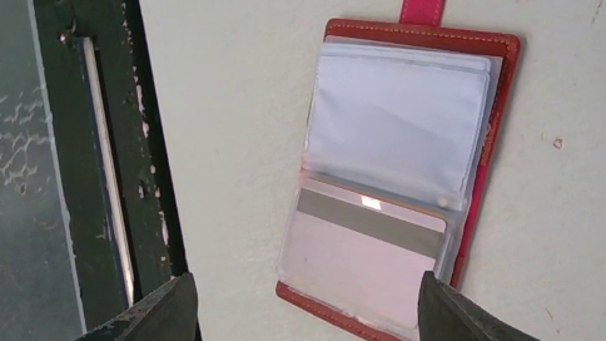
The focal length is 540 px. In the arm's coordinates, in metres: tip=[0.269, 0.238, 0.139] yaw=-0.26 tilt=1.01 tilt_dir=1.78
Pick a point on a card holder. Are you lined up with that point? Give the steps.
Card holder: pixel (393, 174)
Spot straight below the gripper: (468, 255)
Error right in the image ~ -0.035 m
Error up in the image ~ 0.038 m
Image right, in the arm's axes = (cos(yaw), sin(yaw)) = (cos(-0.26), sin(-0.26)) = (0.966, -0.257)
Image up, in the arm's axes = (-sin(yaw), cos(yaw)) = (0.257, 0.966)
Move = error right * image right + error up * image up = -0.035 * (0.966, -0.257) + 0.038 * (0.257, 0.966) = (-0.024, 0.046) m
Target = tip + move = (0.269, 0.238) + (-0.024, 0.046) = (0.245, 0.284) m
Distance to move = sqrt((-0.024)**2 + 0.046**2) = 0.052 m
Lined up (within 0.02 m)? 0.052 >= 0.02, so no
